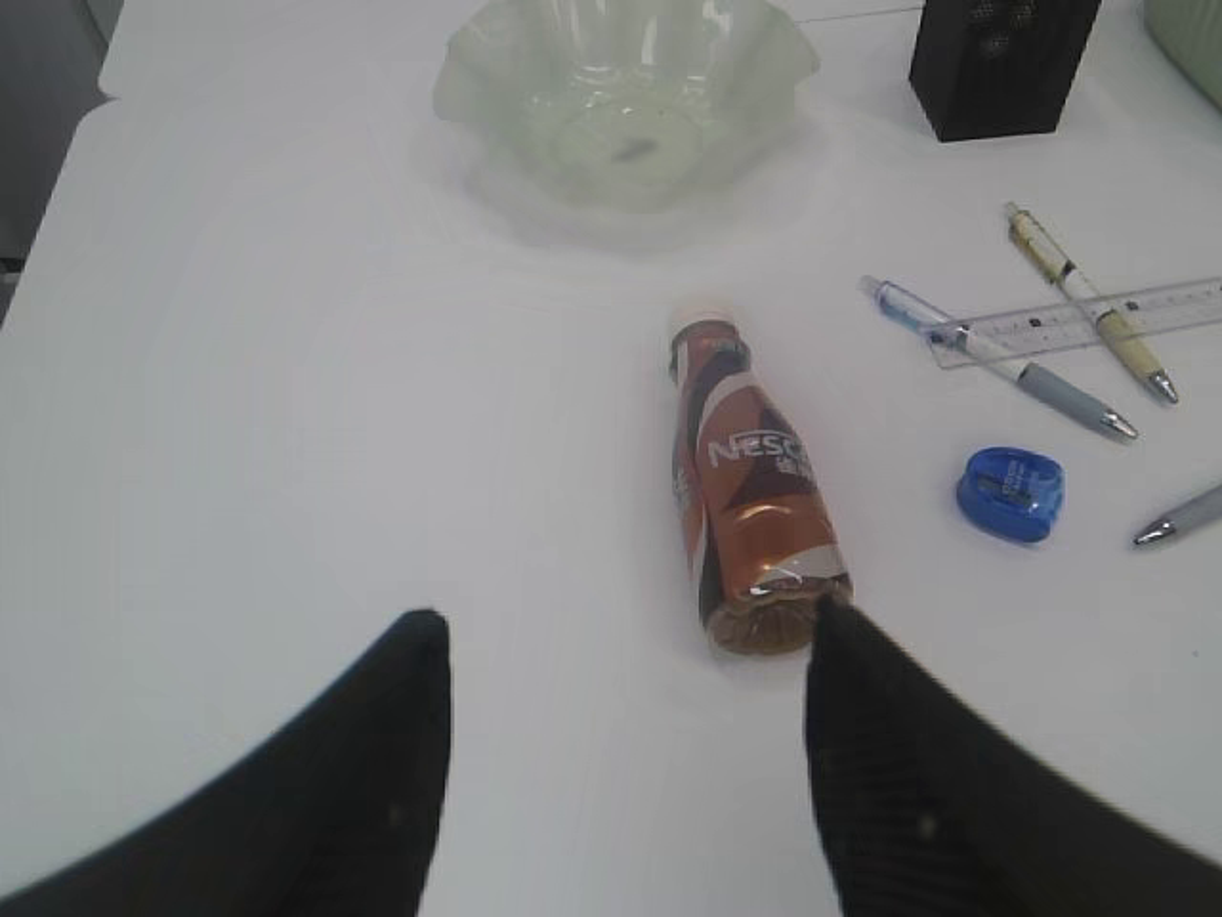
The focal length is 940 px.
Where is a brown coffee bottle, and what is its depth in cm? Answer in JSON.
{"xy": [757, 530], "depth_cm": 34.3}
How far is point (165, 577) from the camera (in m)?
0.41
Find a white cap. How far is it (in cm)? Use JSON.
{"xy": [694, 310], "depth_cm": 43.5}
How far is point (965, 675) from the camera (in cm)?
36.4
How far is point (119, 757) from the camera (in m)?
0.36
